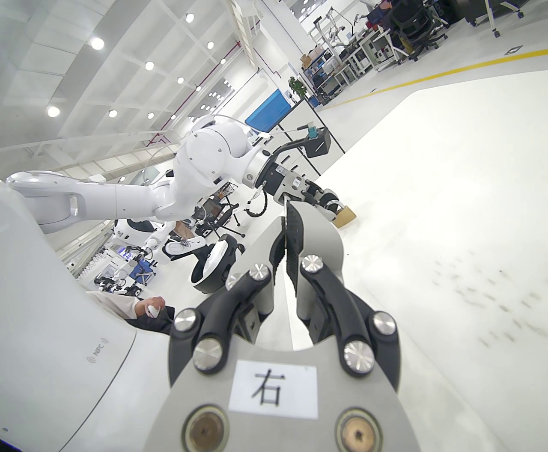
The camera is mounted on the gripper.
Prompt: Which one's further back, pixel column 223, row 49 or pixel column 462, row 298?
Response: Pixel column 223, row 49

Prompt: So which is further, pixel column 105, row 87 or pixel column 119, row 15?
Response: Pixel column 105, row 87

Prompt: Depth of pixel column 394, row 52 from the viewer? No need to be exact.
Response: 394 centimeters

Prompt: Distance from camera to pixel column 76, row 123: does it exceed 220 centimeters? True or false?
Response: True

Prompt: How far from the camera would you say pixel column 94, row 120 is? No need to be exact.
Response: 386 centimeters

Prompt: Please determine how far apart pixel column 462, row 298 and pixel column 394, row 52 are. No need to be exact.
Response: 537 centimeters

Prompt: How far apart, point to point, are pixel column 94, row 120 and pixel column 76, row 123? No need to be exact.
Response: 39 centimeters

